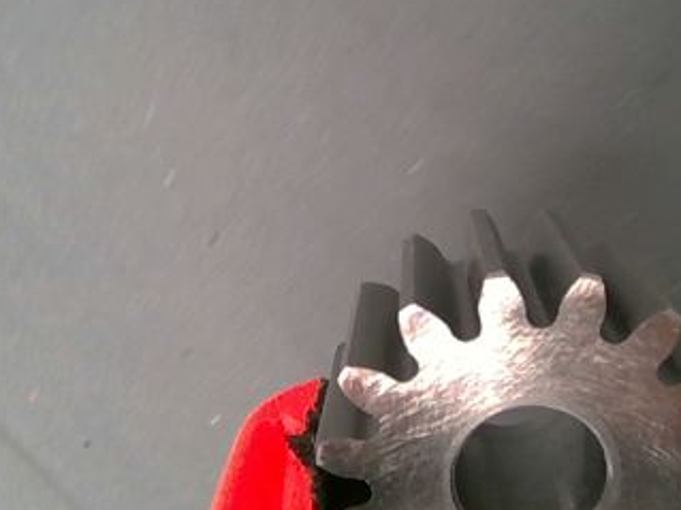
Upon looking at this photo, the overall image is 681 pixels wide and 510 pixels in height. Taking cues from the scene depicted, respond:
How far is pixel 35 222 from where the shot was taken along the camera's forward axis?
0.609 ft

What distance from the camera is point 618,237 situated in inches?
6.17

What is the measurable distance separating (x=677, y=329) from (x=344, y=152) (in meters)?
0.10

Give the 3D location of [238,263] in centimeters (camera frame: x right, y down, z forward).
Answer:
(-2.1, 0.2, 17.7)

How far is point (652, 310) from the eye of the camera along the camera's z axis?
0.245 ft

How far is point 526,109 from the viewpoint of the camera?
0.15m

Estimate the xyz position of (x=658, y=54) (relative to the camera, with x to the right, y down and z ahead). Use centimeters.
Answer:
(5.8, -3.7, 14.6)

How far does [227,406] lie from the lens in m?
0.19

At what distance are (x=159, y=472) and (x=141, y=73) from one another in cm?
8.9

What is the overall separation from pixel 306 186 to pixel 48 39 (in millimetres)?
61

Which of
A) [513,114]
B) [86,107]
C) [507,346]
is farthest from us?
[86,107]

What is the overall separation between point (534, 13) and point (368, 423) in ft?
0.32

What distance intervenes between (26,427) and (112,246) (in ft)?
0.17

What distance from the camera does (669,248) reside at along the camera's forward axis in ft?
0.51

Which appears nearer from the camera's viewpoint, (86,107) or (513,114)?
(513,114)

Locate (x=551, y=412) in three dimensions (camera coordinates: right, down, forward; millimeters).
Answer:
(23, 17, 89)

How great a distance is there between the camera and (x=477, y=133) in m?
0.16

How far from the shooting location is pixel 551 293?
0.08 meters

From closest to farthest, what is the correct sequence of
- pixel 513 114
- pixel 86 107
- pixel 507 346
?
1. pixel 507 346
2. pixel 513 114
3. pixel 86 107

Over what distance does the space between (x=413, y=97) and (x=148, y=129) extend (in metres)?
0.06

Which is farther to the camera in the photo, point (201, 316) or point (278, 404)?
point (201, 316)

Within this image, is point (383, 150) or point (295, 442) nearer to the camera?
point (295, 442)

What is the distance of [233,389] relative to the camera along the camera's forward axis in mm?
185
